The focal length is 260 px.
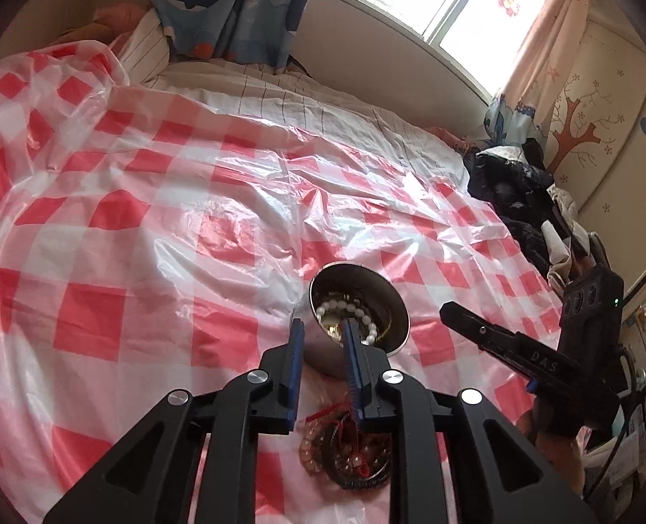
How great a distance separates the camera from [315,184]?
1.267ft

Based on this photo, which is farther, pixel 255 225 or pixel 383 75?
pixel 383 75

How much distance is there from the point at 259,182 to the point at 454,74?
1201 mm

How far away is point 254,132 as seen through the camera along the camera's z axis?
39.9cm

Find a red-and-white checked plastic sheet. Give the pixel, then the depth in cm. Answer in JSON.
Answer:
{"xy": [152, 196], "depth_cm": 22.7}

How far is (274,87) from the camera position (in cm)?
58.4

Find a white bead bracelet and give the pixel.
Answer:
(344, 305)

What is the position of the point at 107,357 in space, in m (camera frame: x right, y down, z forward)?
(-0.143, 0.064, 0.121)

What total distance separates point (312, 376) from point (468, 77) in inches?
56.89

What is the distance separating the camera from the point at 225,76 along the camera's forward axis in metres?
0.520

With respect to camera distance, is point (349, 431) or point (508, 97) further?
point (508, 97)

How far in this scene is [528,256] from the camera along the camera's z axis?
1.928 ft

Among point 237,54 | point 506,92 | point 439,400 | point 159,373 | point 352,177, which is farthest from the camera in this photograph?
point 506,92

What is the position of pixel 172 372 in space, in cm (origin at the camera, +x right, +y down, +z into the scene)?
(-9.5, 6.9, 13.4)

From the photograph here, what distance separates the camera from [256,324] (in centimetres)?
20.3

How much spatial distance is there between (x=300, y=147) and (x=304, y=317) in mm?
348

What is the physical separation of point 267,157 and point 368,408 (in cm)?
40.8

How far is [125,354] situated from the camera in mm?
129

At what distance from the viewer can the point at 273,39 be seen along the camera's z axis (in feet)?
1.975
